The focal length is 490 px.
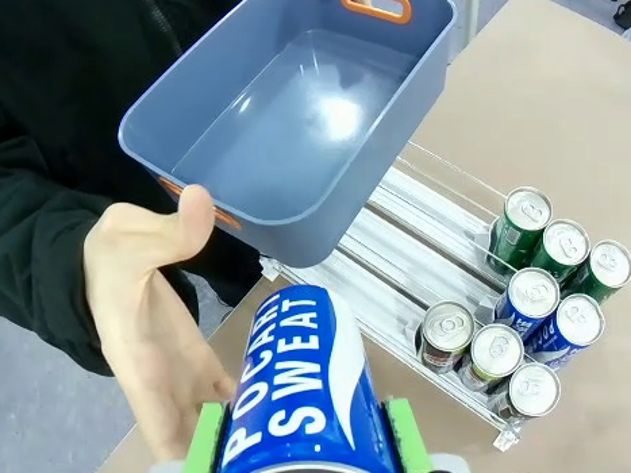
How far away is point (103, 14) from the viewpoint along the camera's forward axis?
1.409 ft

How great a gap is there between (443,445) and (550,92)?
567mm

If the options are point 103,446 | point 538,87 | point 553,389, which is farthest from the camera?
point 103,446

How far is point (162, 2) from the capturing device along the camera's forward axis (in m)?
0.477

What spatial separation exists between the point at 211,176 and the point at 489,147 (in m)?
0.419

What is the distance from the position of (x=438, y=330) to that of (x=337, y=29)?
35.2 centimetres

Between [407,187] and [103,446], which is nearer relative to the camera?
[407,187]

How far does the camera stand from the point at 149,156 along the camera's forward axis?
438 mm

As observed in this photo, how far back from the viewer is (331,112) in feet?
1.589

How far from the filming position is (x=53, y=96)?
1.431 feet

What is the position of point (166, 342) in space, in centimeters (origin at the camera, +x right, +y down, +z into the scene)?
(-8.8, 6.2, 27.4)

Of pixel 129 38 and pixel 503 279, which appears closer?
pixel 129 38

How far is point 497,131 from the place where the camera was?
0.685 m

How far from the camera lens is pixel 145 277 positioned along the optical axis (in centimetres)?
26.0

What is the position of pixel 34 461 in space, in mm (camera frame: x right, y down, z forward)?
(-1021, 796, 1415)

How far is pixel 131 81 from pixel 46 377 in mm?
1505

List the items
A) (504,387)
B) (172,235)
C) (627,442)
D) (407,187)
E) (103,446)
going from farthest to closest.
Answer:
(103,446) → (407,187) → (627,442) → (504,387) → (172,235)

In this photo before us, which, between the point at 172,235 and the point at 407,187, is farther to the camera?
the point at 407,187

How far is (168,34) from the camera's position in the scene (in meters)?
0.497

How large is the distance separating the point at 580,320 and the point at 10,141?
580 mm

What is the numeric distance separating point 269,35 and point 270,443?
49.0 cm

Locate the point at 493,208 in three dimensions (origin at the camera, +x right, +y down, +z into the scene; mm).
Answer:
(243, -40, 632)

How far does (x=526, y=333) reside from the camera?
1.509 ft
